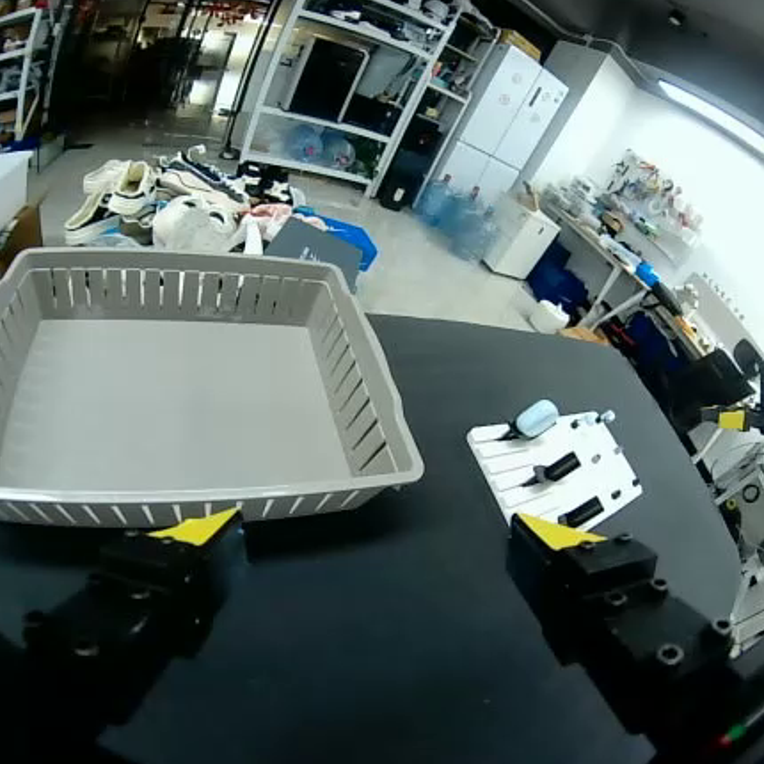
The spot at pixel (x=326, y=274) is 6.9 cm above the table.
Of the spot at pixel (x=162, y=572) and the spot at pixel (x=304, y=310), the spot at pixel (x=162, y=572) is higher.
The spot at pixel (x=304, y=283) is 5.6 cm above the table.
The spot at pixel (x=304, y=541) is 0.0 cm above the table.
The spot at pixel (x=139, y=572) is 18.2 cm above the table.
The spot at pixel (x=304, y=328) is 0.0 cm above the table.
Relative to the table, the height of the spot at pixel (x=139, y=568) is 18.3 cm.
